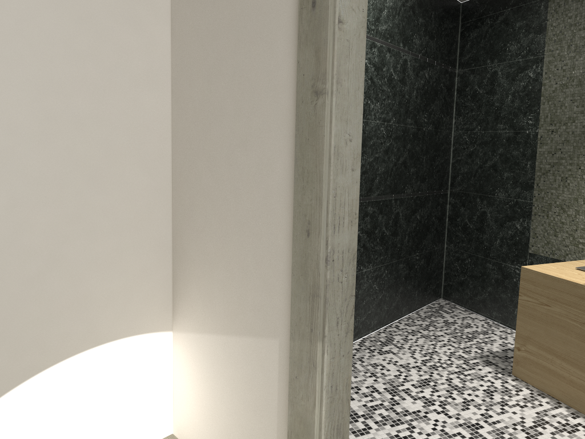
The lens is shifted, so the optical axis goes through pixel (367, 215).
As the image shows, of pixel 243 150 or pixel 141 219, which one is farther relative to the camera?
pixel 141 219

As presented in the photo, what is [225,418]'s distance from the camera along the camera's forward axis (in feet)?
6.82

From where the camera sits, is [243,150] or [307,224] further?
[243,150]

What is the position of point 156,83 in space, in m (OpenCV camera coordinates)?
(-0.92, -0.57, 2.17)

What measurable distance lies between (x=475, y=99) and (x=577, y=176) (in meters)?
1.30

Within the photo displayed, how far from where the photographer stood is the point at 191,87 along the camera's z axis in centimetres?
211

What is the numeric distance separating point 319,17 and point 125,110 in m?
1.04

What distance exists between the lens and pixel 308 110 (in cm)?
157

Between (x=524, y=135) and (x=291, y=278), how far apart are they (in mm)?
2852

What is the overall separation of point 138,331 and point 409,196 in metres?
2.47

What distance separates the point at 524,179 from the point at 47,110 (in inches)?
128

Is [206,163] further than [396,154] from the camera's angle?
No

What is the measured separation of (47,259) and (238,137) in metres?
0.86

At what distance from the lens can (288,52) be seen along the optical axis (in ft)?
5.38

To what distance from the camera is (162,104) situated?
2.21m

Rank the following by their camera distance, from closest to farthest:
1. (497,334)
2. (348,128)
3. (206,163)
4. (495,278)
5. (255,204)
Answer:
(348,128), (255,204), (206,163), (497,334), (495,278)

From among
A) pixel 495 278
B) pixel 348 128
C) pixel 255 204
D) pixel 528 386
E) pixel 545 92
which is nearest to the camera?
pixel 348 128

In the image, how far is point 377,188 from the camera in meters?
3.75

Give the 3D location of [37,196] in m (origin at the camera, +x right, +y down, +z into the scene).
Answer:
(-1.21, -0.07, 1.83)

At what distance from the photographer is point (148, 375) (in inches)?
90.4

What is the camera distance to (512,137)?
4084mm

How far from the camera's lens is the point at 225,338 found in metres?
2.04

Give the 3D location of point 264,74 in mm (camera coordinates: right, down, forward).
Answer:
(-357, -492, 1739)
